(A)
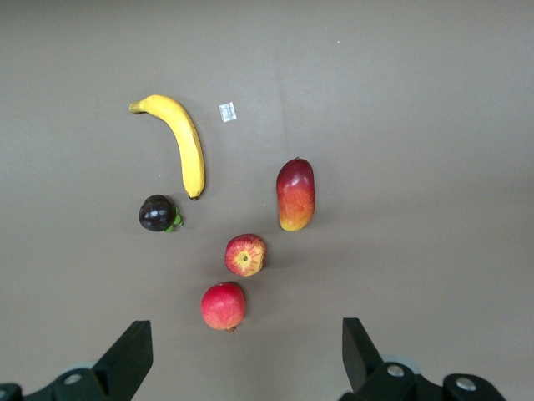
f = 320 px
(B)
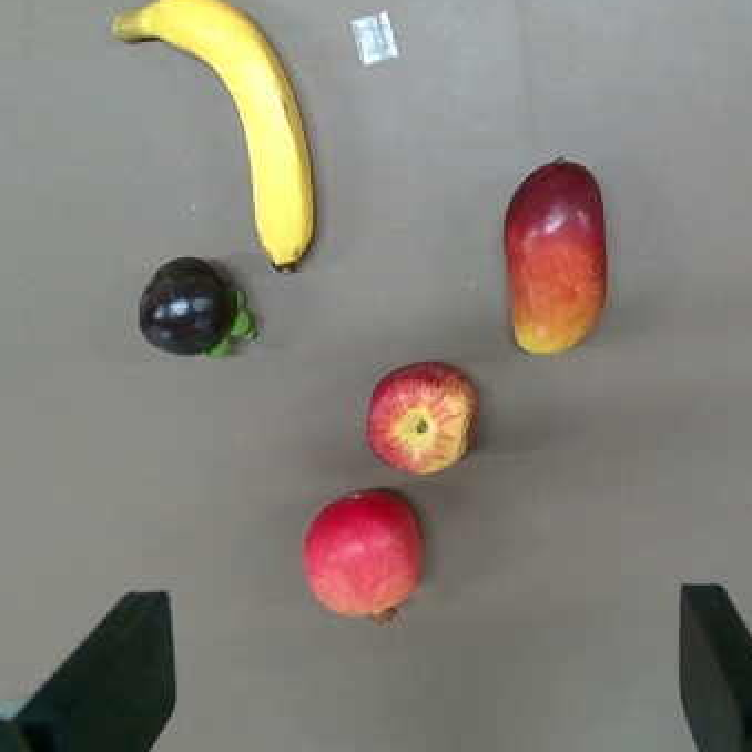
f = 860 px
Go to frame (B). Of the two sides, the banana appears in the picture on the left.
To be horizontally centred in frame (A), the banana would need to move right.
